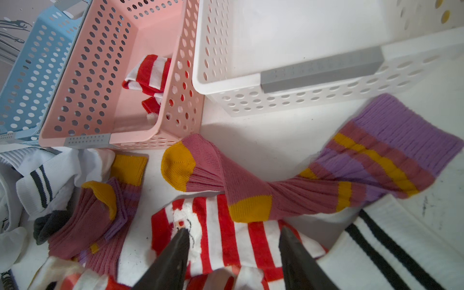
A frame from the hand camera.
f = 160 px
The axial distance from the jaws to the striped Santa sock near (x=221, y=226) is 5.6 cm.
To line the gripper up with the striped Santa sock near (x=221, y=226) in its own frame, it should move 1.4 cm left and 6.4 cm down.
